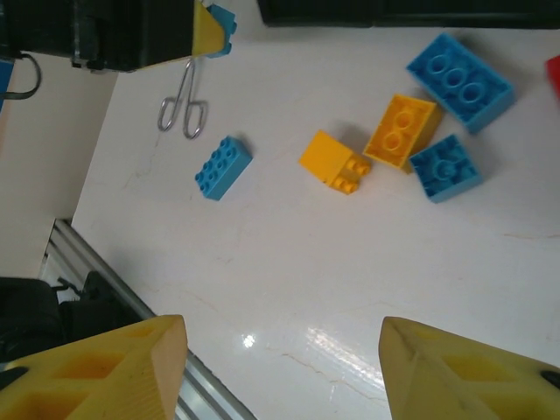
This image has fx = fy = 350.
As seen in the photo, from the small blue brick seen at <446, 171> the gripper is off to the left.
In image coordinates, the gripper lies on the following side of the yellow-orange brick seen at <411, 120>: left.
